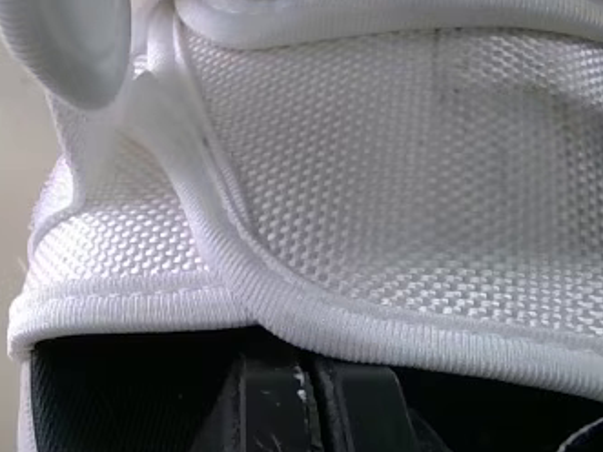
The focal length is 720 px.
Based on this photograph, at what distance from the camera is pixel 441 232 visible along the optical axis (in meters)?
0.09

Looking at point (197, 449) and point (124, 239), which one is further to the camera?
point (124, 239)

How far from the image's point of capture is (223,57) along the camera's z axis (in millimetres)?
107

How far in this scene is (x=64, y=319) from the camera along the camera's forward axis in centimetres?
8.9

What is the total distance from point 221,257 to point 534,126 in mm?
49

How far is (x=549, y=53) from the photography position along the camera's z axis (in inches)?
4.42

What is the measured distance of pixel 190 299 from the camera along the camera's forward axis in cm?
8.6

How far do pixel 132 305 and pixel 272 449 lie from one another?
1.23 inches

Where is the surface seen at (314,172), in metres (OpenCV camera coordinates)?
(0.001, -0.007, 0.095)

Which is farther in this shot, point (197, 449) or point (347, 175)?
point (347, 175)

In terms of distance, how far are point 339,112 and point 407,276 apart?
27 mm

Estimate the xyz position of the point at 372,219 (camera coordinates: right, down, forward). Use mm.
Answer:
(9, -1, 91)

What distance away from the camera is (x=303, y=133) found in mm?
98

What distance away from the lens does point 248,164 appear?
95 millimetres

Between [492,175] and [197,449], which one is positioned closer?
[197,449]

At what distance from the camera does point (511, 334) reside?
83 mm

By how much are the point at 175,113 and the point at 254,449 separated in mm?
52

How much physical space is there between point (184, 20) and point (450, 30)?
4.0 centimetres

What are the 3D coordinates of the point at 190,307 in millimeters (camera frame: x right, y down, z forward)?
(-14, 10, 86)

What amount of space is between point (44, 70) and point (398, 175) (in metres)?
0.05

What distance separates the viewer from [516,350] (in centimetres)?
8.2
